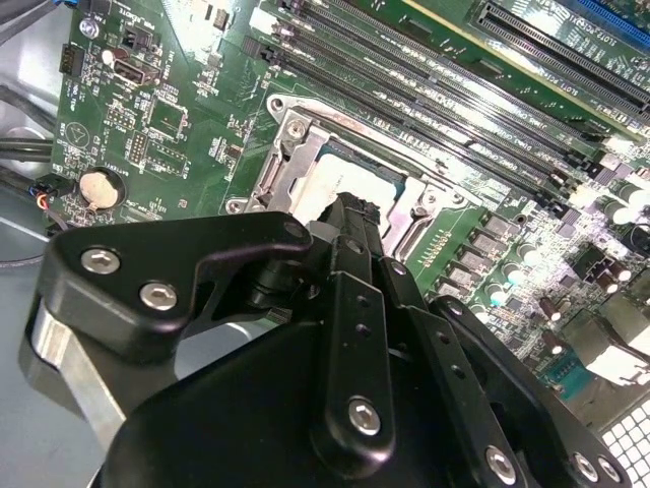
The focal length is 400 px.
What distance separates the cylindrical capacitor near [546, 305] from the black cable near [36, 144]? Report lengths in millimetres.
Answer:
280 mm
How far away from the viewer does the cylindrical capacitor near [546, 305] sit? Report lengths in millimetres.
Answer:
204 mm
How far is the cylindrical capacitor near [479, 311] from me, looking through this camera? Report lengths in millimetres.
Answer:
210 mm
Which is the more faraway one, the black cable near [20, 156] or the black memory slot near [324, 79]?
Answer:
The black cable
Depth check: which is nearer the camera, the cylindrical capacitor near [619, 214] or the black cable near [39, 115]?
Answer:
The cylindrical capacitor
